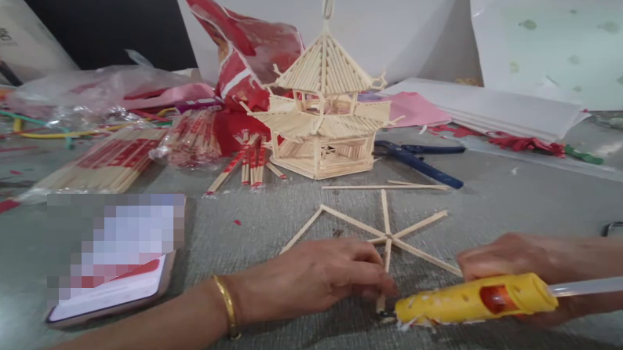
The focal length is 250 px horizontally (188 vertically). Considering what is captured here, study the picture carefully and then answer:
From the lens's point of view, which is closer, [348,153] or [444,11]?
[348,153]

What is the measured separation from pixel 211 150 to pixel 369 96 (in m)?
0.549

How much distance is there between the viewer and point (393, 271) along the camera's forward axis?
0.821 ft

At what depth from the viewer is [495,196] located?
13.36 inches

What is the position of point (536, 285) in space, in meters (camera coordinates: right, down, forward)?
(0.127, 0.083, 0.130)

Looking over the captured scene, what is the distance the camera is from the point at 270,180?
389 millimetres

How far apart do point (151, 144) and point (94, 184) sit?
123 mm

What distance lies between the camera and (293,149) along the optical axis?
446mm

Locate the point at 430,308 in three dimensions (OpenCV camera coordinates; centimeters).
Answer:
(8.2, 12.0, 16.8)

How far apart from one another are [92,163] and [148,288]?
0.919ft

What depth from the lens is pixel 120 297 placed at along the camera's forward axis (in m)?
0.240

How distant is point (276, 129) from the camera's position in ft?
1.127

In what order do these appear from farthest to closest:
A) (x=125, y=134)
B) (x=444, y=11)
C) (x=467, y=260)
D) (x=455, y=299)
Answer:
(x=444, y=11) > (x=125, y=134) > (x=467, y=260) > (x=455, y=299)

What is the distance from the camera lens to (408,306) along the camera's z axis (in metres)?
0.181

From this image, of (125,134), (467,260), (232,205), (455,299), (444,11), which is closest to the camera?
(455,299)

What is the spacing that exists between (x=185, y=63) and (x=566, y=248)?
3.274 ft

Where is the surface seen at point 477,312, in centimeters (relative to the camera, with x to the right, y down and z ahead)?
(10.1, 11.0, 14.6)

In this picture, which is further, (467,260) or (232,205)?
(232,205)

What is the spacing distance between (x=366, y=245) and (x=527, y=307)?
118mm

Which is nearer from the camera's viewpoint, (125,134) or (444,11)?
(125,134)

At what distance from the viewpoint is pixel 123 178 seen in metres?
0.382

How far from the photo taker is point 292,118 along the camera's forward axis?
35.2 centimetres

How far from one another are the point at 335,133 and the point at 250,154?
7.53 inches
